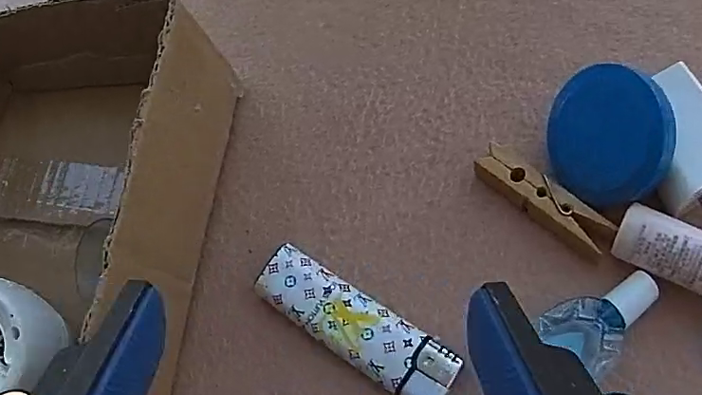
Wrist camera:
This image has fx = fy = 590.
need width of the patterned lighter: 2 cm
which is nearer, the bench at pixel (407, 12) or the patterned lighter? the patterned lighter
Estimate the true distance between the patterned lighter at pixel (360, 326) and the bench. 14 cm
